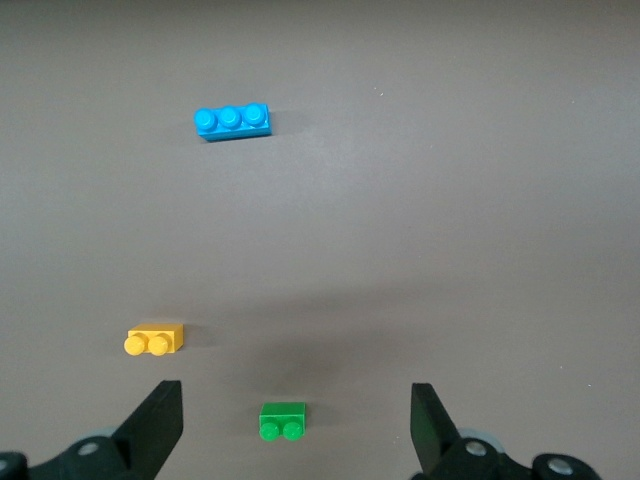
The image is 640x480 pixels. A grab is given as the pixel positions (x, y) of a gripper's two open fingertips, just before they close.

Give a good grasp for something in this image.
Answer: [[155, 363], [158, 312]]

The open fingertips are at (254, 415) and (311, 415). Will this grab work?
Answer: Yes

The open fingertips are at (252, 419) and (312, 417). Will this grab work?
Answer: Yes

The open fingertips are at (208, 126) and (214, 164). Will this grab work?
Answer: No

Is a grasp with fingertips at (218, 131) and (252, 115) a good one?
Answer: No

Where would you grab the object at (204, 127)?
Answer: [[232, 104], [237, 142]]

